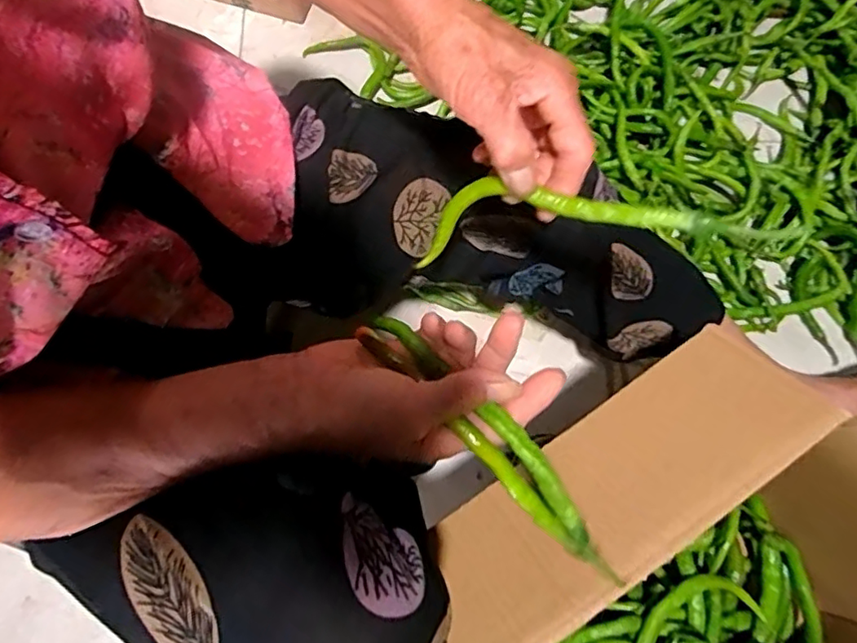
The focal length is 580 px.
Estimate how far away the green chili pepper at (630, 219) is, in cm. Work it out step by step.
Endpoints: (419, 261), (797, 232)
Physical size ≈ 21.2 cm
Apparent size = √((797 - 419)² + (261 - 232)²) = 379 px
Depth = focal length × physical size / apparent size = 580 × 21.2 / 379 = 32.4 cm
